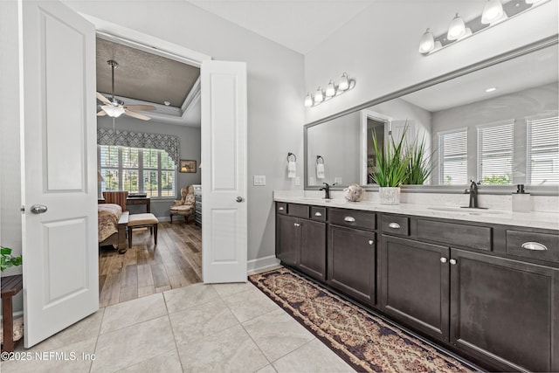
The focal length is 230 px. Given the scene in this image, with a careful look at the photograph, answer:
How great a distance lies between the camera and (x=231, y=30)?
2.64 m

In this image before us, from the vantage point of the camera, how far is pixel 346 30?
2.64m

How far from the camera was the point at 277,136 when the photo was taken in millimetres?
2979

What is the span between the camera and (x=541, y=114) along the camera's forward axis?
137cm

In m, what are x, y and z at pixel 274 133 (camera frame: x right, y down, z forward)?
(-0.06, -0.69, 2.96)

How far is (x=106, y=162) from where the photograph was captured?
5895 mm

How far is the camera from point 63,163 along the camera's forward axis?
165 centimetres

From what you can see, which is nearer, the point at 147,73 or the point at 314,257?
the point at 314,257

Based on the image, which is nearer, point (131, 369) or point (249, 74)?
point (131, 369)

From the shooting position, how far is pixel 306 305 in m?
1.95

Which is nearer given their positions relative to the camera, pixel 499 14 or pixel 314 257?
pixel 499 14

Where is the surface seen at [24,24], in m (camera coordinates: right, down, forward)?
(-1.61, -1.03, 1.44)

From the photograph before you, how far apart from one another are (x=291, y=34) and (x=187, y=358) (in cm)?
334

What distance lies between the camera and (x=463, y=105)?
5.63 feet

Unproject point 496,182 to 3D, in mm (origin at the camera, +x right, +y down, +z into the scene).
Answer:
(1474, -30, 1548)

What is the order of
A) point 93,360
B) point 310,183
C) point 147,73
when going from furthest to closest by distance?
point 147,73, point 310,183, point 93,360

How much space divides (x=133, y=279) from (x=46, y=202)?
4.32 feet

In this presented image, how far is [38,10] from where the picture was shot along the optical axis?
4.93ft

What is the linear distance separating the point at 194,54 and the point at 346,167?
204 cm

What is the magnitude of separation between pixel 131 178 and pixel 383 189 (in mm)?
6556

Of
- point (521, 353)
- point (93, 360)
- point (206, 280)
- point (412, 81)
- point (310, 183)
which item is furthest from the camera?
point (310, 183)

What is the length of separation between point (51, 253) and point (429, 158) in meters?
2.94

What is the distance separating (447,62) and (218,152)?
2.15 m
